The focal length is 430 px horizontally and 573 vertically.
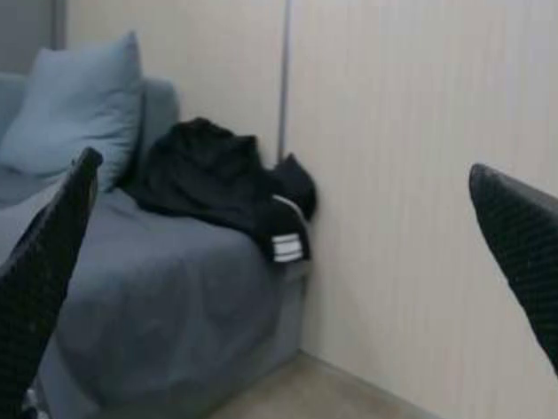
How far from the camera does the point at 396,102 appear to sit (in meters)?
1.016

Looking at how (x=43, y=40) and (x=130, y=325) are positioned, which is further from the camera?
(x=43, y=40)

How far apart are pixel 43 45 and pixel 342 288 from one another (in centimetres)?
152.1

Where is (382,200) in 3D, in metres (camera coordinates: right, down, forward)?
(0.245, -0.017, 1.047)

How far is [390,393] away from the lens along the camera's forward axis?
1065 mm

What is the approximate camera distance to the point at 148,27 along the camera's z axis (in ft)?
4.970

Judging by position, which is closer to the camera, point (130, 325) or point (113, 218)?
point (130, 325)

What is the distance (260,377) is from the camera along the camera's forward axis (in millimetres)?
1059

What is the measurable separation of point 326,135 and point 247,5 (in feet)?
1.295

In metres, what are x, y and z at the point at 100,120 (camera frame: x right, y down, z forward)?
(-0.533, -0.199, 1.261)

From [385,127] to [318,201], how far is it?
0.230 meters

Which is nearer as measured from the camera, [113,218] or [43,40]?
[113,218]

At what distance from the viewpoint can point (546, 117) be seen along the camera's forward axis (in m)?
0.847

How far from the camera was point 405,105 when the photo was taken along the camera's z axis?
1002mm

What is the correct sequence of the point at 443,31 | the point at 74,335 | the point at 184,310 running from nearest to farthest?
the point at 74,335
the point at 184,310
the point at 443,31

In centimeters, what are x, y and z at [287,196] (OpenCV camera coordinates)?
(2.2, -2.5, 112.2)

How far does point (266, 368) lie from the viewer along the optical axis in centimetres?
107.8

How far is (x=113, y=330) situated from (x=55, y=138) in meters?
0.801

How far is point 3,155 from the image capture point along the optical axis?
4.596ft

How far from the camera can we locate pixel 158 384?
2.452 feet

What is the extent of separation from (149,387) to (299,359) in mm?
518

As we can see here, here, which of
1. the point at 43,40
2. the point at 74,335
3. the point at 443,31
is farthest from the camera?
the point at 43,40

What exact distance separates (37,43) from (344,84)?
4.654ft
